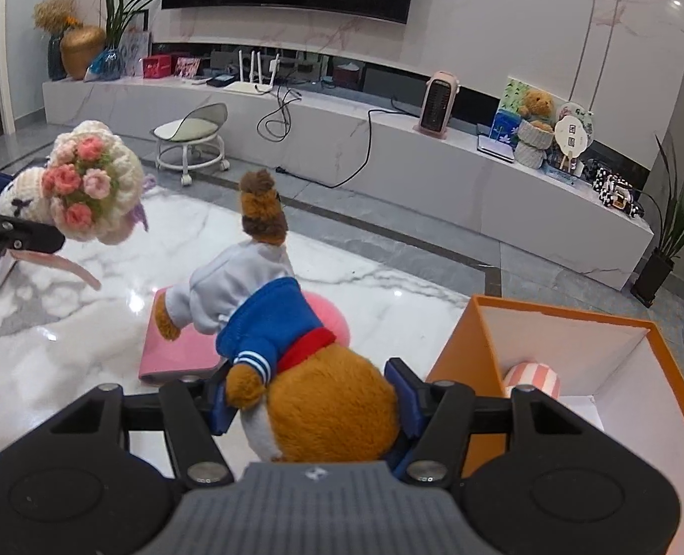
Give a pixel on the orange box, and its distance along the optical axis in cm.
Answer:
[455, 338], 25.6 cm

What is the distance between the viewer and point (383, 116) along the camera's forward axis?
134.4 cm

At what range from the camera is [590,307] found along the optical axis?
1164 millimetres

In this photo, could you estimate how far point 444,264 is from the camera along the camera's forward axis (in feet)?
3.93

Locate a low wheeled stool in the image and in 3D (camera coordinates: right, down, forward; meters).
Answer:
(190,139), at (-0.564, -0.524, 1.261)

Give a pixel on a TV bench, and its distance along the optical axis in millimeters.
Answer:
(374, 139), 1317 millimeters

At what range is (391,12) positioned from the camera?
114.6cm

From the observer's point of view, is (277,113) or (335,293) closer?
(335,293)

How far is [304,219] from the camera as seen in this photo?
126.3 cm

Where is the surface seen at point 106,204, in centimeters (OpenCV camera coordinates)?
(-12.9, -4.0, 17.3)

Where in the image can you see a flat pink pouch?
(175, 344)

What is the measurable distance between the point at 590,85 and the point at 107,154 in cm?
163.2

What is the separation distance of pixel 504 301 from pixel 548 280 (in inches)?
47.08

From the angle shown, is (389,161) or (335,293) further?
(389,161)

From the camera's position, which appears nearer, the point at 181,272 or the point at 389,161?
the point at 181,272

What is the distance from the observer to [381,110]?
141.0 cm

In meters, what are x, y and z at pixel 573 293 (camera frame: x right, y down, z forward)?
(0.869, 0.059, 1.207)

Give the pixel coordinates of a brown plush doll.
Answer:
[325,399]

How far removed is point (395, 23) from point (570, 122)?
797 mm

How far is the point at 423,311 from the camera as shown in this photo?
1.293 ft

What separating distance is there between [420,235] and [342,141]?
1.522 feet

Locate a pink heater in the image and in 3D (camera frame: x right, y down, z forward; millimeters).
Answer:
[439, 104], at (346, -598, 1170)

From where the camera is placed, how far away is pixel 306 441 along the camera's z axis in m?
0.10
